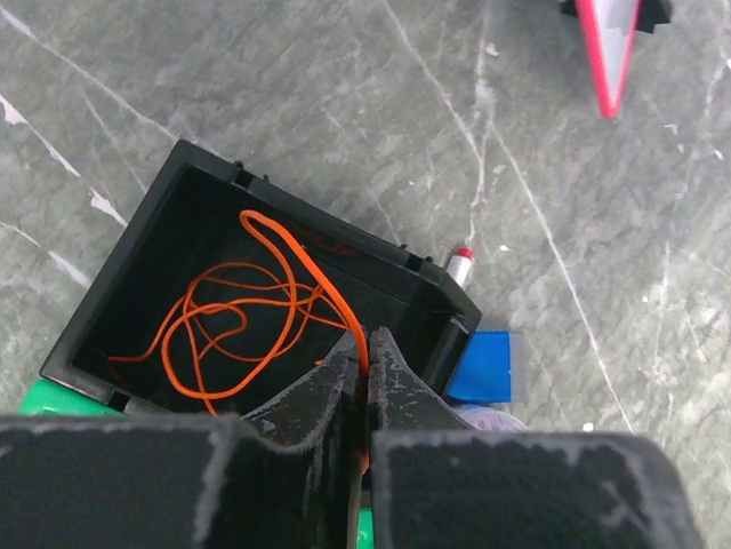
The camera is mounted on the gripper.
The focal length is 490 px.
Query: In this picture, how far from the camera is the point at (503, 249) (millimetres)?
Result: 325 mm from the camera.
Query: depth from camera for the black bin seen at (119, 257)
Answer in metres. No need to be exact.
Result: The camera is 0.22 m from the black bin seen at (119, 257).
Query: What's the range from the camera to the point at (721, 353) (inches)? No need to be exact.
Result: That's 13 in.
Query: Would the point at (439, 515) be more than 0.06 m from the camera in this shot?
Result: No.
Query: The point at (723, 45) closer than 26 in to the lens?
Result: Yes.
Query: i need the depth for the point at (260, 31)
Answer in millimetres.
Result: Roughly 325 mm from the viewpoint.
